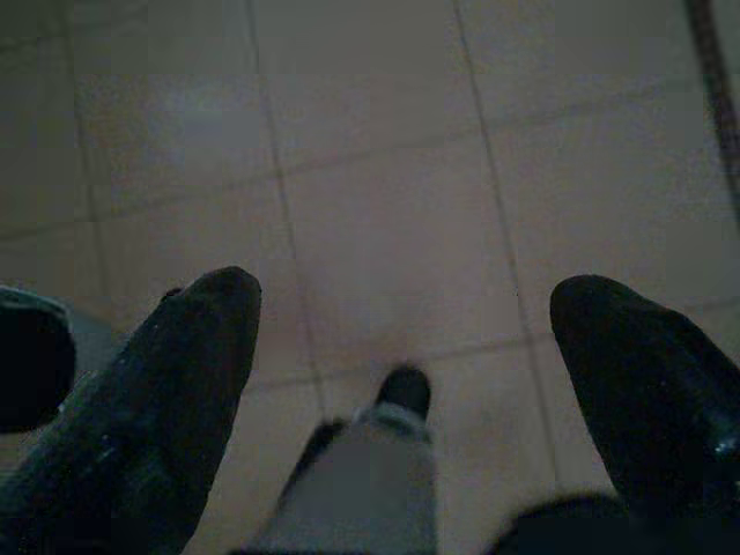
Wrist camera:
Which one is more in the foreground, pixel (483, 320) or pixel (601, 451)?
Pixel (601, 451).

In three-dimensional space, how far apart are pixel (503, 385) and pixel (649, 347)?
Around 23 inches.

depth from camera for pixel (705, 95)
Around 23 inches.

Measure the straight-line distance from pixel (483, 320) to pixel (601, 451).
Around 22 inches.

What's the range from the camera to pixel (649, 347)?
Around 3 inches.

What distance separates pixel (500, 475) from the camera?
Around 24 inches.

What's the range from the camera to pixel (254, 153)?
Around 26 inches.

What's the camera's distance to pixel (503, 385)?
Around 24 inches.

